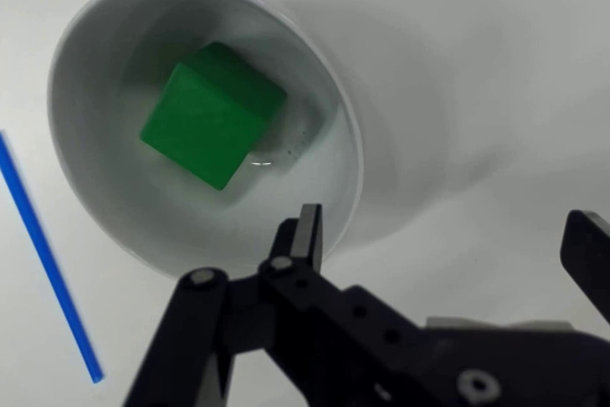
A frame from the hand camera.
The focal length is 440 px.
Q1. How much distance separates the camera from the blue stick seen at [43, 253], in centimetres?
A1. 35.9 centimetres

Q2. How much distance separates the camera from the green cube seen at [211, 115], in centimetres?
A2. 22.4 centimetres

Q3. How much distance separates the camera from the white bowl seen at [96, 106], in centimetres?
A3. 22.9 centimetres

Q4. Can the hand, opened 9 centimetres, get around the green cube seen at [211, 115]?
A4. Yes

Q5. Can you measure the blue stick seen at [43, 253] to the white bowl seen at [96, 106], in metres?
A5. 0.201 metres

